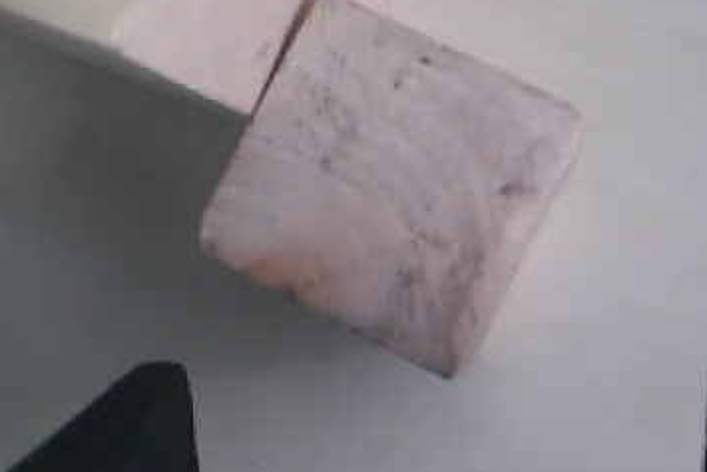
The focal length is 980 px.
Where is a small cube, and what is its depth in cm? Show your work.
Location: (391, 184)
Edges: (255, 114), (523, 250)
Apparent size = √((523 - 255)² + (250 - 114)²) = 301 px
Physical size ≈ 4.0 cm
Depth = focal length · physical size / apparent size = 980 · 4.0 / 301 = 13.0 cm
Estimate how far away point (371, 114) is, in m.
0.128
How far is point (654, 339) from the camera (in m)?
0.158
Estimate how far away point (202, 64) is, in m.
0.112
